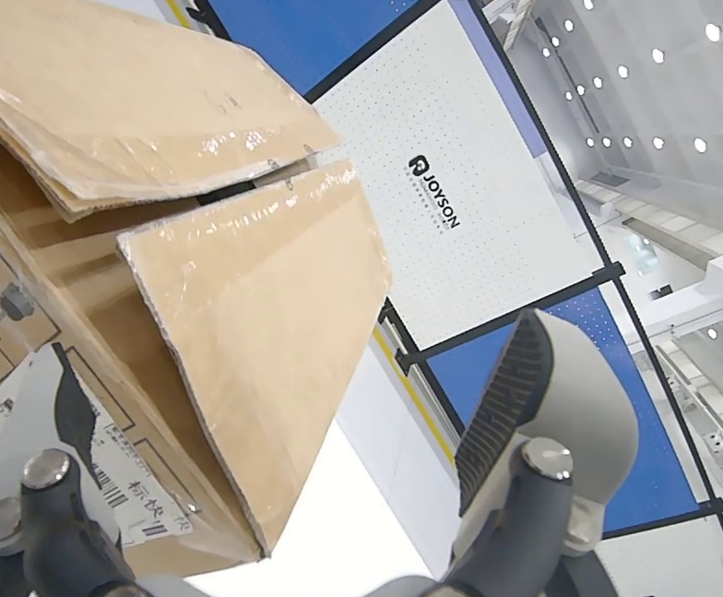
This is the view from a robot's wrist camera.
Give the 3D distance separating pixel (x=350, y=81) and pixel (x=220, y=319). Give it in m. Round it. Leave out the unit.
2.4
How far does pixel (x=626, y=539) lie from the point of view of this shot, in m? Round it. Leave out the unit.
2.8
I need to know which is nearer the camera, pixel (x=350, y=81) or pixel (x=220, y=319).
pixel (x=220, y=319)
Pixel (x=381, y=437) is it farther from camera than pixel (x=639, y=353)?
no
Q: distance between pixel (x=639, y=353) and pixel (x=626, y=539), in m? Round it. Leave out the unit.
1.2
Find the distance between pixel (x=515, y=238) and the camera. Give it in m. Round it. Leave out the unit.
2.4
